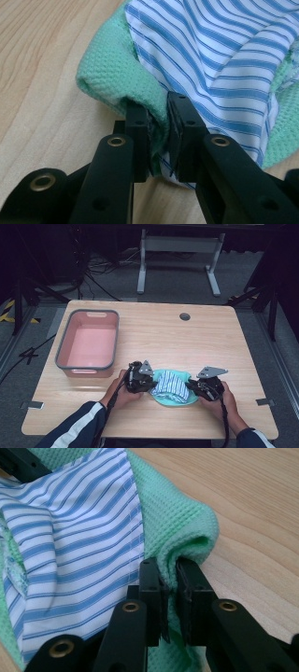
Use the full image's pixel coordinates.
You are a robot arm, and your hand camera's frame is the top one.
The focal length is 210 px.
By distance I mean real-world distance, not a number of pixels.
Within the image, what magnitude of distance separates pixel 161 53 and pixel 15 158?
9.2 cm

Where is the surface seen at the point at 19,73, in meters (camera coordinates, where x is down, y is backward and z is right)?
(-0.024, -0.124, -0.080)

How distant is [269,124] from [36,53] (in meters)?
0.142

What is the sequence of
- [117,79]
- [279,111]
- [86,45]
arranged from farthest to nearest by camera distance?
[86,45]
[279,111]
[117,79]

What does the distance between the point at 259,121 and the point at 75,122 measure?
0.095 m

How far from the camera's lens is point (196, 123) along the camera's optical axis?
0.078 meters

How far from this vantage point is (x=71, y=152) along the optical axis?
10.7 cm

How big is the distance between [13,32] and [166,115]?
120 mm

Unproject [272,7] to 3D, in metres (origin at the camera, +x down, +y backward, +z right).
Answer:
(-0.071, -0.144, 0.084)

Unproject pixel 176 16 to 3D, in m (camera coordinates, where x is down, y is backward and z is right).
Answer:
(-0.054, -0.118, 0.015)

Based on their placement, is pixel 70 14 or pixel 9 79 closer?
pixel 9 79

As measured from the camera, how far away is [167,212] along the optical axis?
0.326ft

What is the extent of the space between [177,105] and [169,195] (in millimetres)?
46

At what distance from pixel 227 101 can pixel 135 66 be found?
0.053 m

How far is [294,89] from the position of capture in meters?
0.122

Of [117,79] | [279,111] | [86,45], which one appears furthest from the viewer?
[86,45]

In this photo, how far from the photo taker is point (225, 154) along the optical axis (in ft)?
0.218

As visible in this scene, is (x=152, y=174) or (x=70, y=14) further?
(x=70, y=14)

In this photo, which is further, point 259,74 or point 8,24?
point 8,24

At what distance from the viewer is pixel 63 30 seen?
0.139m

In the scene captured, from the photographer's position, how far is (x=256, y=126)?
101mm

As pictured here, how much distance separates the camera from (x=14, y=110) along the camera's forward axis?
4.49 inches

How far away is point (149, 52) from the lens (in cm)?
10.5
